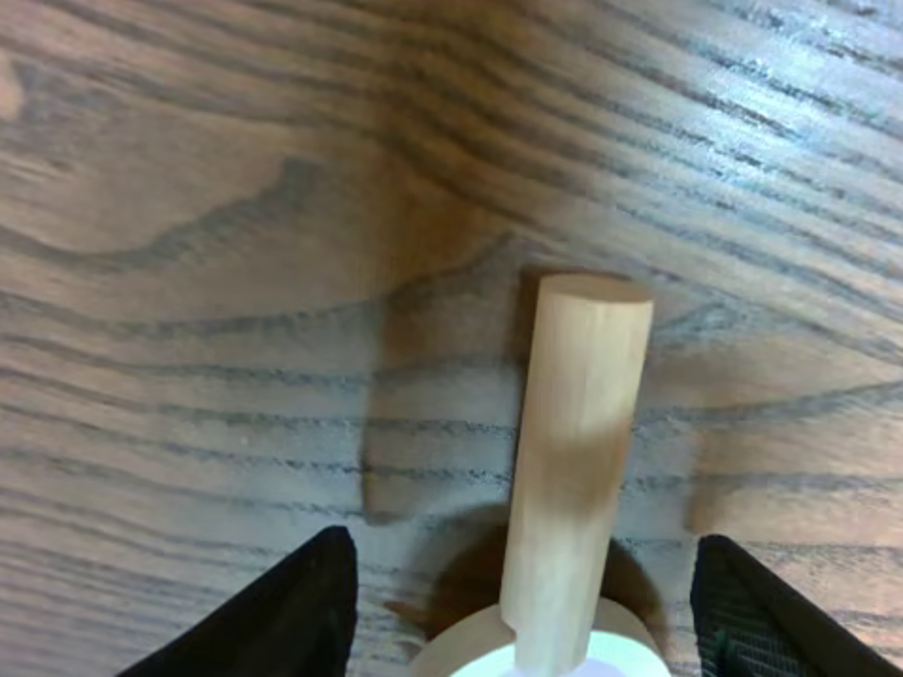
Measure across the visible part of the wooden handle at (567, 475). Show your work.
Actual size ≈ 1.4 cm
Edge pixels: (517, 469), (618, 483)
Size in pixels = √((618 - 517)² + (483 - 469)²) = 102 px
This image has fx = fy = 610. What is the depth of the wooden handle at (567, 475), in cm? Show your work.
Depth = focal length × actual size / size in pixels = 610 × 1.4 / 102 = 8.4 cm
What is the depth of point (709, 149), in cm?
8.2
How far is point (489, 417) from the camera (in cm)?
9.8
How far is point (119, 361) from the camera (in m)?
0.10
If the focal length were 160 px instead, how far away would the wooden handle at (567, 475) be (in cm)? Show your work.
Depth = focal length × actual size / size in pixels = 160 × 1.4 / 102 = 2.2 cm
